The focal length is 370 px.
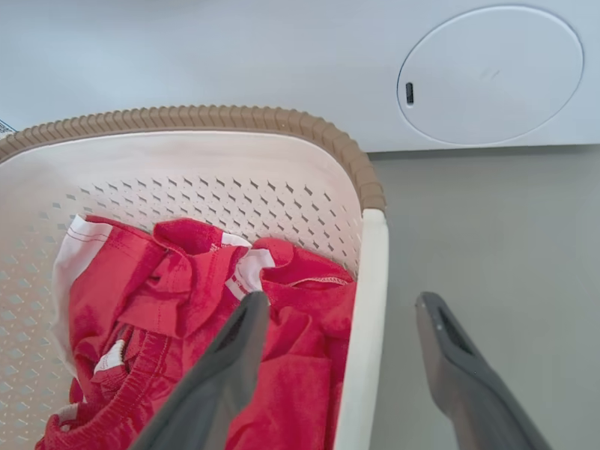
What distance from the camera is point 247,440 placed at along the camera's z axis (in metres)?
0.182

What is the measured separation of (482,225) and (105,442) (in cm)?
28.3

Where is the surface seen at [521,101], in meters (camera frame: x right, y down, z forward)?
(0.144, -0.081, 0.240)

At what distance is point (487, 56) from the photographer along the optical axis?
22.0 cm

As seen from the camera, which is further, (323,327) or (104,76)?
(104,76)

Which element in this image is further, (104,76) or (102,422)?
(104,76)

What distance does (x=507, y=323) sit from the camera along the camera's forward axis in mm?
212

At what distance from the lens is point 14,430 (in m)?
0.221

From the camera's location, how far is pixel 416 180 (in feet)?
0.963

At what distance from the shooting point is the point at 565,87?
223 millimetres

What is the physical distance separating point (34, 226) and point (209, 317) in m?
0.122

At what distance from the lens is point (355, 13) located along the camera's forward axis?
0.218 m

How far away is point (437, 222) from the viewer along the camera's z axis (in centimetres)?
26.7

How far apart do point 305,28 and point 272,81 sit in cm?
5.0

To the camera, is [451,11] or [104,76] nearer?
[451,11]

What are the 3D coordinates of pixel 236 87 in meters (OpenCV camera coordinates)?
(-0.045, -0.098, 0.290)

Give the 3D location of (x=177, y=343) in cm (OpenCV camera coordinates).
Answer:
(-8.4, 8.2, 25.6)

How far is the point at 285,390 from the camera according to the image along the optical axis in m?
0.189

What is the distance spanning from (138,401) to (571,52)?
1.089 ft

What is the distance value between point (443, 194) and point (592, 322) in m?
0.130

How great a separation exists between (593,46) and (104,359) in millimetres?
351
